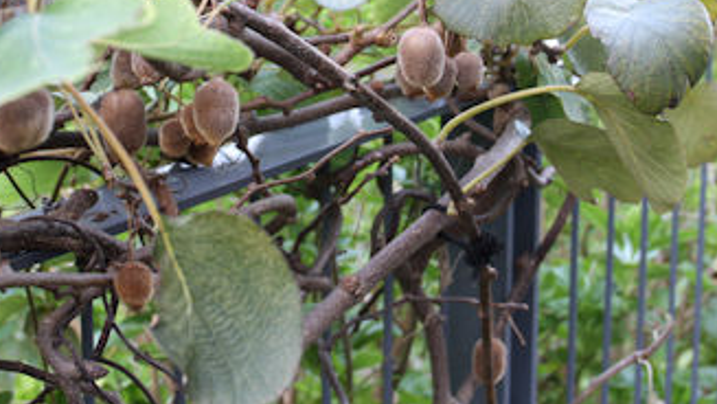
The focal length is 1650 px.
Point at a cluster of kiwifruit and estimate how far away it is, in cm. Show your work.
Position in the image: (435, 66)
Edges: (400, 53), (481, 82)
Size in pixels = sqrt((481 - 400)^2 + (82 - 53)^2) = 86 px
Physical size: about 7.3 cm
Distance from the camera = focal length * physical size / size in pixels = 1650 * 7.3 / 86 = 140.1 cm
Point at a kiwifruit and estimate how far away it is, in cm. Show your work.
Position in the image: (215, 110)
Edges: (215, 80), (215, 143)
Size in pixels = 143 - 80 = 63 px
Physical size: about 4.9 cm
Distance from the camera = focal length * physical size / size in pixels = 1650 * 4.9 / 63 = 128.3 cm
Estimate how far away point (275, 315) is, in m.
1.12
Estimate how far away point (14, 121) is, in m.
1.08
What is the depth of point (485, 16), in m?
1.28
